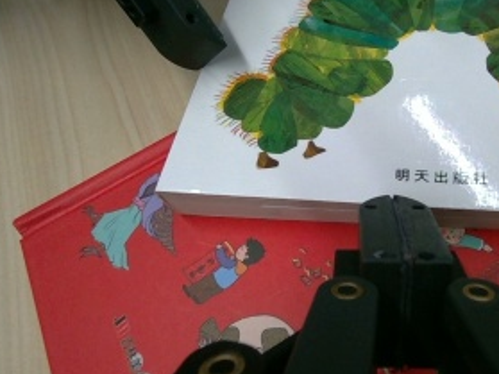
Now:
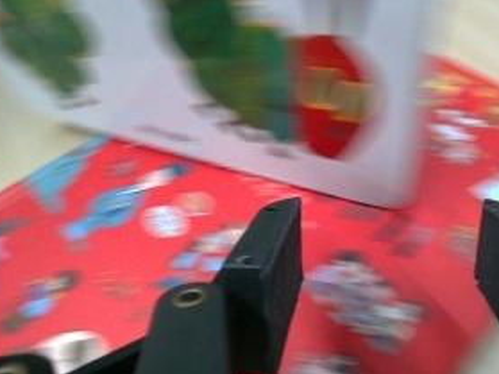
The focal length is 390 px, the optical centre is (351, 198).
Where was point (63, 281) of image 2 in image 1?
[247, 251]
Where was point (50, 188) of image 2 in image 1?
hidden
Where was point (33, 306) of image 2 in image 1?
[218, 275]
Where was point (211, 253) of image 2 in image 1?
hidden
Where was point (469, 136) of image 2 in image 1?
out of view
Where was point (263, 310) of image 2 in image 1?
on the gripper
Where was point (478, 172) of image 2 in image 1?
out of view
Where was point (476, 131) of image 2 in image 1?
out of view
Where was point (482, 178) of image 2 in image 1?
out of view
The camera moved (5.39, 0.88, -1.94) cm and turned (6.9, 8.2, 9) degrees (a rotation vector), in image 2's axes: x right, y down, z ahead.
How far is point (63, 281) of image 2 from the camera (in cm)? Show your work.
Same point in image 1: (247, 251)
Lens distortion: small
Without the rotation = (247, 251) rotated by (-6.9, -8.2, -9) degrees = (195, 325)
Disparity in x = 195 - 63 = 132 px
Pixels from centre = 195 - 351 = -156 px
Depth = (focal length × move right - pixels from centre × move ahead) / disparity = (390 × 5.39 - (-156) × (-1.94)) / 132 = (2102.1 - 302.64) / 132 = 1799.46 / 132 = 13.6 cm
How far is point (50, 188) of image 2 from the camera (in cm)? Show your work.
Same point in image 1: hidden, so can't triangulate
Depth by eye ≈ 15.9 cm
